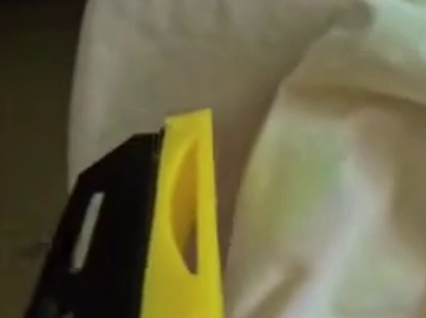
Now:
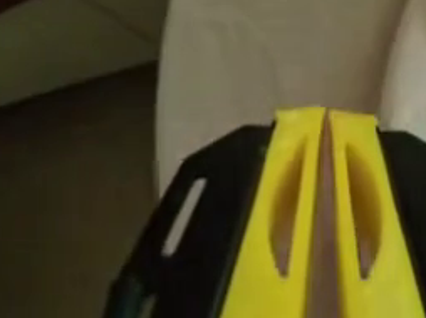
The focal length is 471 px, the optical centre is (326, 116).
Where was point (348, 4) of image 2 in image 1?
out of view
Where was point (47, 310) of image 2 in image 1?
out of view
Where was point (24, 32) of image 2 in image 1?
out of view
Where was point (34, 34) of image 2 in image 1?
out of view
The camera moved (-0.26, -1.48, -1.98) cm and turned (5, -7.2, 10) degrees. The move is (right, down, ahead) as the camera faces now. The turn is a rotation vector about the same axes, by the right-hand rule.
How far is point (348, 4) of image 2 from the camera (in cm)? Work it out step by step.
Same point in image 1: out of view, so can't triangulate
Depth ≈ 21.8 cm
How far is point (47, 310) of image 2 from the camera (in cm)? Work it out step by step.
Same point in image 1: out of view, so can't triangulate
Depth ≈ 87.9 cm
